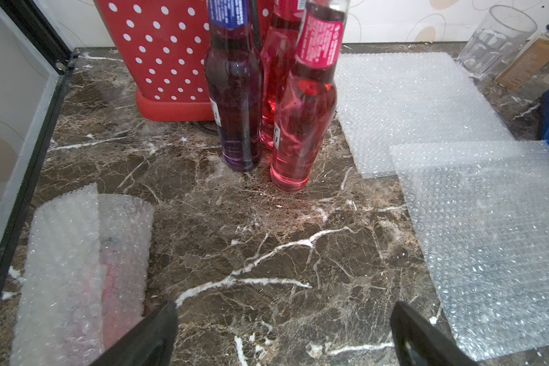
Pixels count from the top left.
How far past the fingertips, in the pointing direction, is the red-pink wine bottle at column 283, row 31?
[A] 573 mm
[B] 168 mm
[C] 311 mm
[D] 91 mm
B
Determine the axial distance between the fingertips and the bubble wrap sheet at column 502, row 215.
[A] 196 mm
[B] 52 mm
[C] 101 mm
A
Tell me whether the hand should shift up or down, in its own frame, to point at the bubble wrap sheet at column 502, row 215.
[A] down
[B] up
A
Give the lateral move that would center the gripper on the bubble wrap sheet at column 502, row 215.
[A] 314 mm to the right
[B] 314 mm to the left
A
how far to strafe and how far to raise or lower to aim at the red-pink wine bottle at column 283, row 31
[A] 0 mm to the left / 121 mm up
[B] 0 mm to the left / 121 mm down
A
